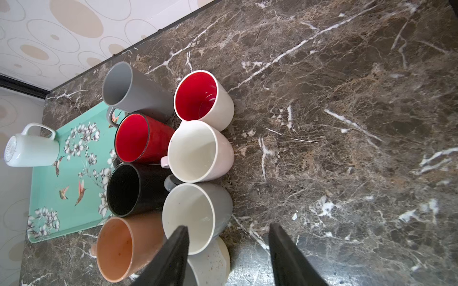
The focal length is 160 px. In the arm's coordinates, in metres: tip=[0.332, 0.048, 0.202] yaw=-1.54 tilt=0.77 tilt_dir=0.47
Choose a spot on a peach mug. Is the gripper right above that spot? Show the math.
Peach mug: pixel (124, 247)
Spot straight below the gripper: (271, 196)
Gap right in the picture ≈ -0.268 m
Gap up in the picture ≈ -0.089 m
Picture right, in the arm's axes = (cos(yaw), sin(yaw)) = (cos(-1.54), sin(-1.54)) = (0.031, -1.000)
Picture up, in the arm's axes = (-sin(yaw), cos(yaw)) = (1.000, 0.031)
Move = gap right * picture right + gap up * picture up = -0.268 * (0.031, -1.000) + (-0.089) * (1.000, 0.031) = (-0.097, 0.265) m
New position = tip + move = (0.332, 0.048) + (-0.097, 0.265) = (0.235, 0.313) m
Distance to move = sqrt((-0.097)^2 + 0.265^2) = 0.282 m
Lined up (within 0.02 m)? 0.282 >= 0.02, so no
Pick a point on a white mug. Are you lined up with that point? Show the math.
White mug: pixel (223, 109)
Spot straight below the gripper: (271, 196)
Gap right in the picture ≈ -0.062 m
Gap up in the picture ≈ 0.135 m
Picture right, in the arm's axes = (cos(yaw), sin(yaw)) = (cos(-1.54), sin(-1.54)) = (0.031, -1.000)
Picture up, in the arm's axes = (-sin(yaw), cos(yaw)) = (1.000, 0.031)
Move = gap right * picture right + gap up * picture up = -0.062 * (0.031, -1.000) + 0.135 * (1.000, 0.031) = (0.133, 0.066) m
New position = tip + move = (0.332, 0.048) + (0.133, 0.066) = (0.465, 0.114) m
Distance to move = sqrt(0.133^2 + 0.066^2) = 0.148 m
Lined up (within 0.02 m)? 0.148 >= 0.02, so no
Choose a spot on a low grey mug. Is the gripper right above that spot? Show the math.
Low grey mug: pixel (222, 205)
Spot straight below the gripper: (271, 196)
Gap right in the picture ≈ -0.060 m
Gap up in the picture ≈ -0.007 m
Picture right, in the arm's axes = (cos(yaw), sin(yaw)) = (cos(-1.54), sin(-1.54)) = (0.031, -1.000)
Picture up, in the arm's axes = (-sin(yaw), cos(yaw)) = (1.000, 0.031)
Move = gap right * picture right + gap up * picture up = -0.060 * (0.031, -1.000) + (-0.007) * (1.000, 0.031) = (-0.009, 0.060) m
New position = tip + move = (0.332, 0.048) + (-0.009, 0.060) = (0.323, 0.108) m
Distance to move = sqrt((-0.009)^2 + 0.060^2) = 0.061 m
Lined up (within 0.02 m)? 0.061 >= 0.02, so no
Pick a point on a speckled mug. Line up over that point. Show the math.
Speckled mug: pixel (213, 262)
Spot straight below the gripper: (271, 196)
Gap right in the picture ≈ -0.074 m
Gap up in the picture ≈ -0.078 m
Picture right, in the arm's axes = (cos(yaw), sin(yaw)) = (cos(-1.54), sin(-1.54)) = (0.031, -1.000)
Picture up, in the arm's axes = (-sin(yaw), cos(yaw)) = (1.000, 0.031)
Move = gap right * picture right + gap up * picture up = -0.074 * (0.031, -1.000) + (-0.078) * (1.000, 0.031) = (-0.080, 0.072) m
New position = tip + move = (0.332, 0.048) + (-0.080, 0.072) = (0.252, 0.120) m
Distance to move = sqrt((-0.080)^2 + 0.072^2) = 0.108 m
Lined up already (within 0.02 m)? 0.108 >= 0.02, so no
